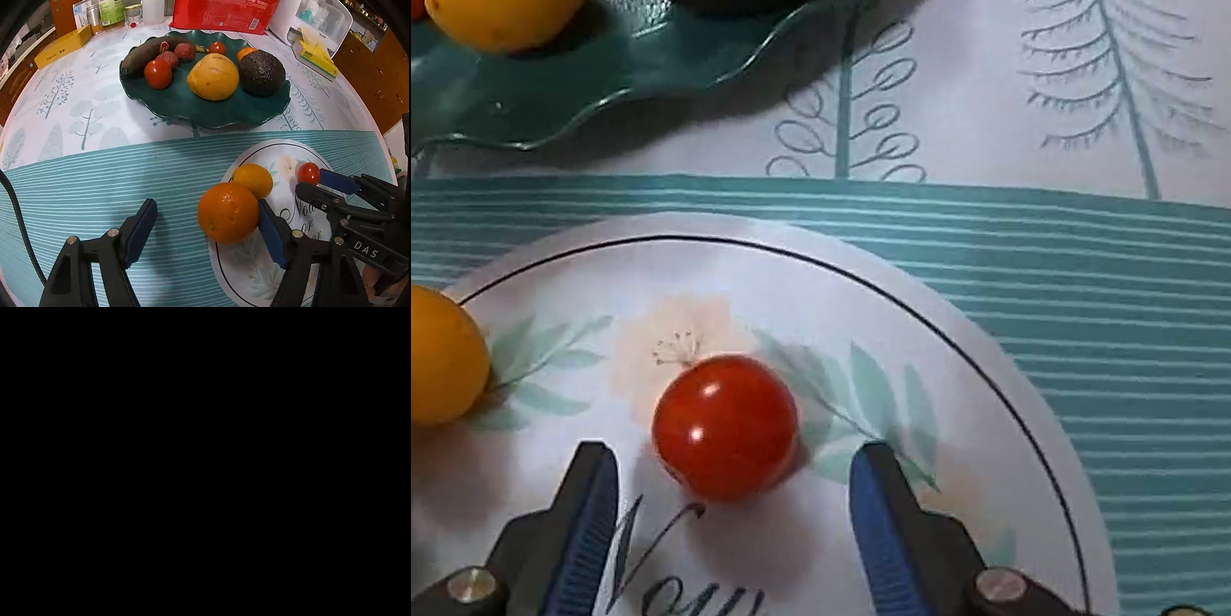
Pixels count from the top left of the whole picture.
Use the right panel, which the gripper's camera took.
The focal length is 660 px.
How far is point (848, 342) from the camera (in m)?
0.140
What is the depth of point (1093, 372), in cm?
12.6
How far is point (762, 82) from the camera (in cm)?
17.5
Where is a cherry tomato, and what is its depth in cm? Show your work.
Location: (724, 428)
Edges: (675, 377), (780, 482)
Span in the image = √((780 - 675)² + (482 - 377)²) = 148 px
True span ≈ 2.8 cm
Distance = focal length × true span / span in the image = 660 × 2.8 / 148 = 12.5 cm
